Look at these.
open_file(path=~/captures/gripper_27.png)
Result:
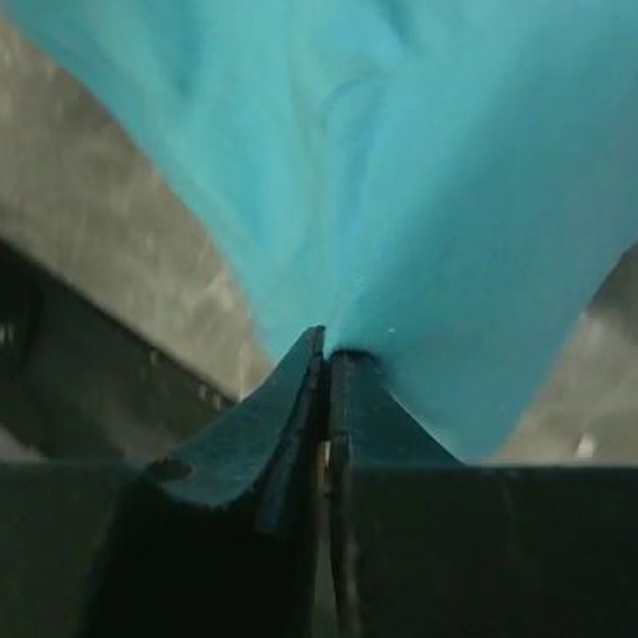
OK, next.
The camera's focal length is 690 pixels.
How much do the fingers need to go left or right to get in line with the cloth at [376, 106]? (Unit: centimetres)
Right: 1.2 centimeters
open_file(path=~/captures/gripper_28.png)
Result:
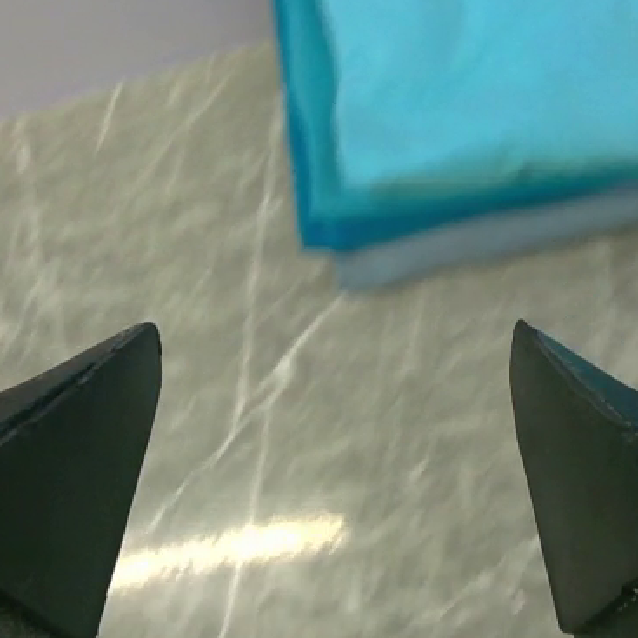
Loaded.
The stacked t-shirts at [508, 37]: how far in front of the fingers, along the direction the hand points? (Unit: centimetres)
25.8 centimeters
